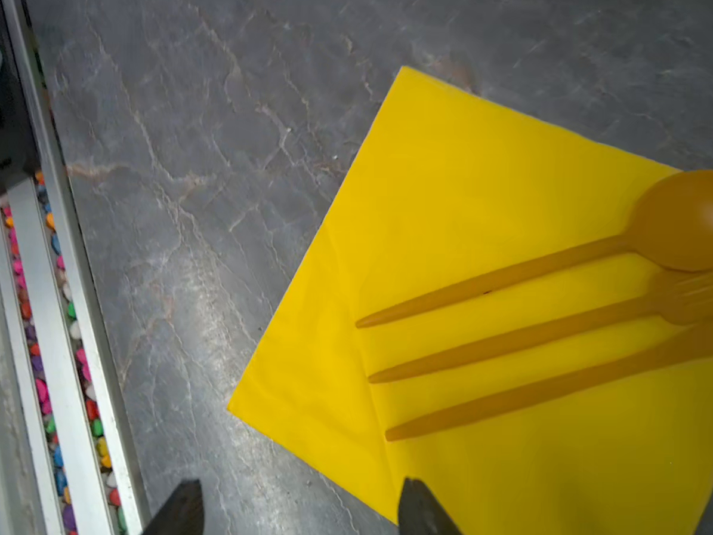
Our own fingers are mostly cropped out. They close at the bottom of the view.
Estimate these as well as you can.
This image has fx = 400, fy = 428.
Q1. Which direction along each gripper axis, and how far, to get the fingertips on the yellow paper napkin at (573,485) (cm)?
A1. In the tool frame, the offset from the fingertips to the yellow paper napkin at (573,485) is 12.3 centimetres to the right, 7.0 centimetres down and 5.6 centimetres forward.

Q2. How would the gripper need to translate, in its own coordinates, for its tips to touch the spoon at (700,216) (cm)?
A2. 17.7 centimetres to the right, 3.0 centimetres up and 10.3 centimetres forward in the hand's frame.

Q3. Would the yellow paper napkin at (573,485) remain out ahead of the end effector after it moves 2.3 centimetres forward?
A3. Yep.

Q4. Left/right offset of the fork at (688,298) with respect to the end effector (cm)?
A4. Best guess: 17.6 centimetres to the right.

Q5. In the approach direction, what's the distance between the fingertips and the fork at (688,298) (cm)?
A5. Something like 9.2 centimetres.

